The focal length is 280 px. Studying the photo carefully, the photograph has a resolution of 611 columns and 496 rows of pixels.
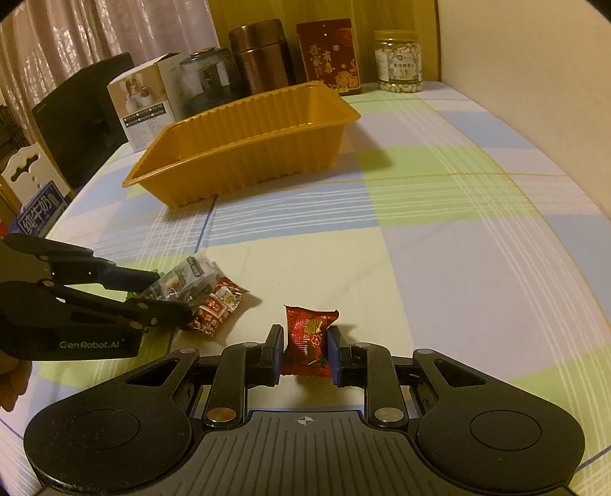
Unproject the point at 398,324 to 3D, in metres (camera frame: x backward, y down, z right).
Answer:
(-0.178, 0.039, 0.061)

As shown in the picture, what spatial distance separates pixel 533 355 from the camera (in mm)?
137

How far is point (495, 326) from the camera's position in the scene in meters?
0.159

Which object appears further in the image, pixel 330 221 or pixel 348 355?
pixel 330 221

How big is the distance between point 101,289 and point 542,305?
0.412m

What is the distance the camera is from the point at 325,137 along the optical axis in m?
0.281

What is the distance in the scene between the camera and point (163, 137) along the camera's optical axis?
376 millimetres

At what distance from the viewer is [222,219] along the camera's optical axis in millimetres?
294

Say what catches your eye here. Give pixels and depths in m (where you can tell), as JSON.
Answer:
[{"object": "red wrapped candy", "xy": [309, 336], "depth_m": 0.138}, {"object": "brown canister", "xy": [264, 57], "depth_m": 0.443}, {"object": "checked tablecloth", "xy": [439, 229], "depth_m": 0.228}, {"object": "white carton", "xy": [147, 105], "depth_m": 0.461}, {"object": "red box", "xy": [330, 57], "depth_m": 0.454}, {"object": "glass jar", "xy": [204, 82]}]

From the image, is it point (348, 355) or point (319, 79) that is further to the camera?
point (319, 79)

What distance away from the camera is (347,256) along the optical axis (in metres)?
0.226

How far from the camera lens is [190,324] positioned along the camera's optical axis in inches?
7.54

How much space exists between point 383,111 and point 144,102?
0.477 metres

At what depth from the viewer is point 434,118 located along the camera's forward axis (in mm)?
392

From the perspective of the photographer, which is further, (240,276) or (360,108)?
(360,108)

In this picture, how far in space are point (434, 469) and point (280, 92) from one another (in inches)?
19.05

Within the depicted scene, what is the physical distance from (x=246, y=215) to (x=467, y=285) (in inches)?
8.58

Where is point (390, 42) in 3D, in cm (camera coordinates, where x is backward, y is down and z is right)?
(-42.5, -44.3, 17.1)
